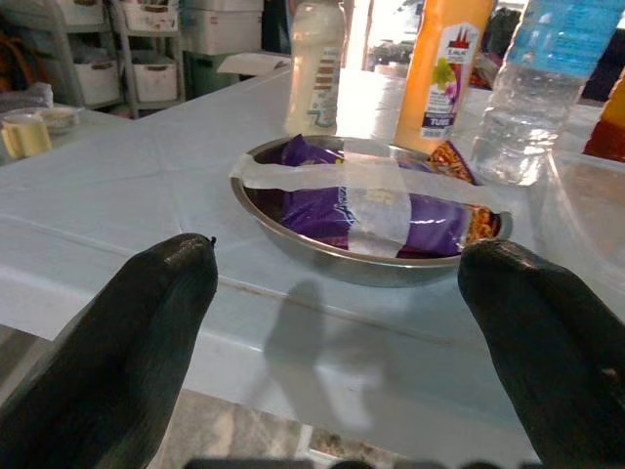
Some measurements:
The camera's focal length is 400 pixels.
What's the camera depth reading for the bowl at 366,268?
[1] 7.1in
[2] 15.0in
[1] 7.1in
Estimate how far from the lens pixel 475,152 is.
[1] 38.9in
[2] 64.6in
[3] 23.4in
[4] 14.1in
[4] 14.1in
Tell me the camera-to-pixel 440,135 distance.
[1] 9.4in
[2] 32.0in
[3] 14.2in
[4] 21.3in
[3] 14.2in
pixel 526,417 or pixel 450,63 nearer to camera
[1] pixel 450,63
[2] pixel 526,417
[2] pixel 526,417
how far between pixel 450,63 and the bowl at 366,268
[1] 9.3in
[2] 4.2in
[1] 9.3in
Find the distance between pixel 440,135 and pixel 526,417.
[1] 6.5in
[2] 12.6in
[2] 12.6in
